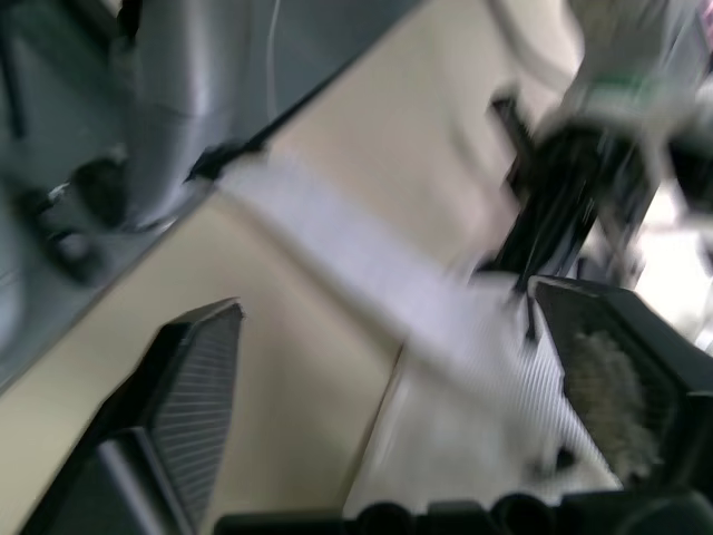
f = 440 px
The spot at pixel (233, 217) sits 6.2 in from the camera.
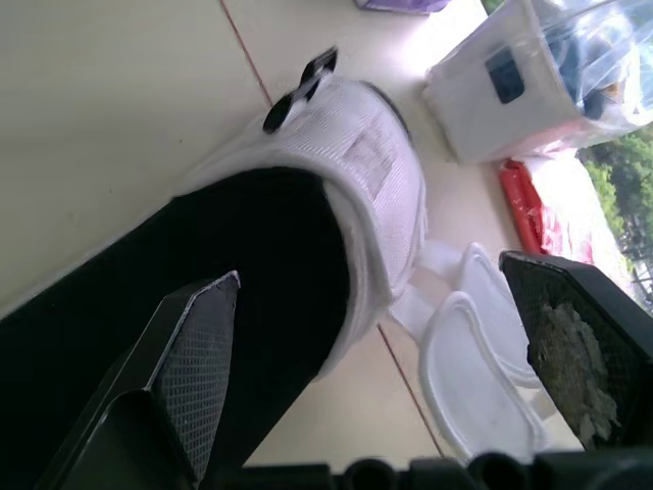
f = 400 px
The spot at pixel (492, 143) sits 11.5 in from the camera.
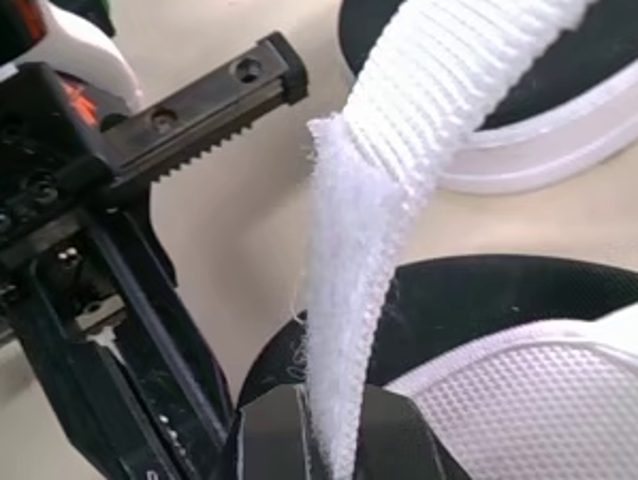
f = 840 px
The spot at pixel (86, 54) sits 6.9 in from the camera.
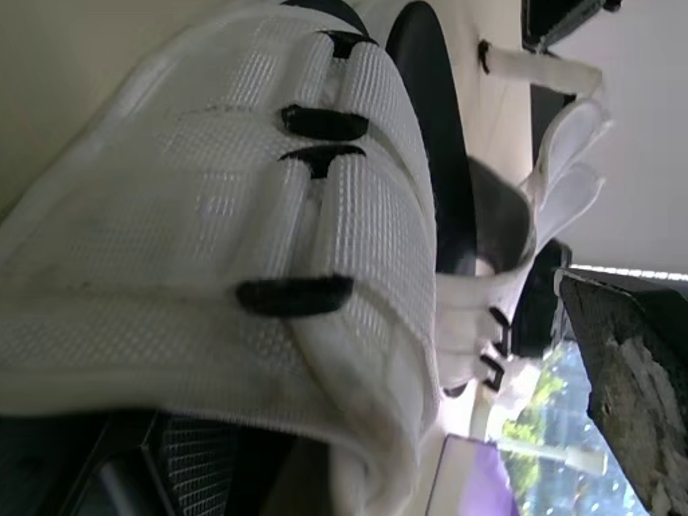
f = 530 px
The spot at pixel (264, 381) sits 2.5 in from the camera.
